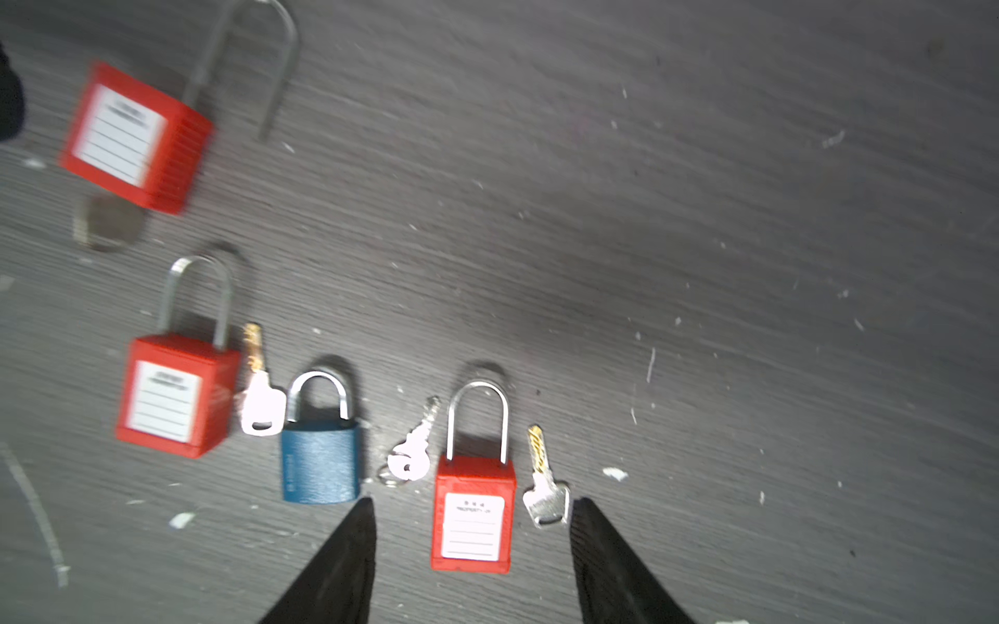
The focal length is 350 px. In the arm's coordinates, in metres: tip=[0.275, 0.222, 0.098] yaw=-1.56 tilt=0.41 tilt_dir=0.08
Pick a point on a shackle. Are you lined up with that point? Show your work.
Shackle: at (476, 382)
Where the gripper would land: (478, 408)
Gap right in the picture ≈ -0.001 m
Gap up in the picture ≈ 0.013 m
Picture right, in the arm's axes = (cos(yaw), sin(yaw)) = (cos(-1.56), sin(-1.56)) = (0.011, -1.000)
Picture up, in the arm's axes = (-sin(yaw), cos(yaw)) = (1.000, 0.011)
Move = gap right * picture right + gap up * picture up = -0.001 * (0.011, -1.000) + 0.013 * (1.000, 0.011) = (0.013, 0.001) m
New position = tip + move = (0.275, 0.222) + (0.013, 0.001) = (0.288, 0.223) m
Length of the move = sqrt(0.013^2 + 0.001^2) = 0.013 m
Lined up (within 0.02 m)? 0.013 < 0.02, so yes
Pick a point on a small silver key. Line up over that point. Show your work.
Small silver key: at (546, 499)
Where the gripper would land: (478, 408)
Gap right in the picture ≈ 0.036 m
Gap up in the picture ≈ -0.046 m
Picture right, in the arm's axes = (cos(yaw), sin(yaw)) = (cos(-1.56), sin(-1.56)) = (0.011, -1.000)
Picture up, in the arm's axes = (-sin(yaw), cos(yaw)) = (1.000, 0.011)
Move = gap right * picture right + gap up * picture up = 0.036 * (0.011, -1.000) + (-0.046) * (1.000, 0.011) = (-0.046, -0.037) m
New position = tip + move = (0.275, 0.222) + (-0.046, -0.037) = (0.229, 0.185) m
Length of the move = sqrt((-0.046)^2 + (-0.037)^2) = 0.059 m
Already lined up (within 0.02 m)? 0.059 >= 0.02, so no
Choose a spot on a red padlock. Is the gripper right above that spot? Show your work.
Red padlock: at (476, 482)
Where the gripper would land: (478, 408)
Gap right in the picture ≈ 0.000 m
Gap up in the picture ≈ -0.026 m
Picture right, in the arm's axes = (cos(yaw), sin(yaw)) = (cos(-1.56), sin(-1.56)) = (0.011, -1.000)
Picture up, in the arm's axes = (-sin(yaw), cos(yaw)) = (1.000, 0.011)
Move = gap right * picture right + gap up * picture up = 0.000 * (0.011, -1.000) + (-0.026) * (1.000, 0.011) = (-0.026, 0.000) m
New position = tip + move = (0.275, 0.222) + (-0.026, 0.000) = (0.249, 0.222) m
Length of the move = sqrt((-0.026)^2 + 0.000^2) = 0.026 m
Lined up (within 0.02 m)? 0.026 >= 0.02, so no
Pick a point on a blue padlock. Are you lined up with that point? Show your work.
Blue padlock: at (320, 479)
Where the gripper would land: (478, 408)
Gap right in the picture ≈ -0.075 m
Gap up in the picture ≈ -0.027 m
Picture right, in the arm's axes = (cos(yaw), sin(yaw)) = (cos(-1.56), sin(-1.56)) = (0.011, -1.000)
Picture up, in the arm's axes = (-sin(yaw), cos(yaw)) = (1.000, 0.011)
Move = gap right * picture right + gap up * picture up = -0.075 * (0.011, -1.000) + (-0.027) * (1.000, 0.011) = (-0.028, 0.075) m
New position = tip + move = (0.275, 0.222) + (-0.028, 0.075) = (0.247, 0.297) m
Length of the move = sqrt((-0.028)^2 + 0.075^2) = 0.080 m
Lined up (within 0.02 m)? 0.080 >= 0.02, so no
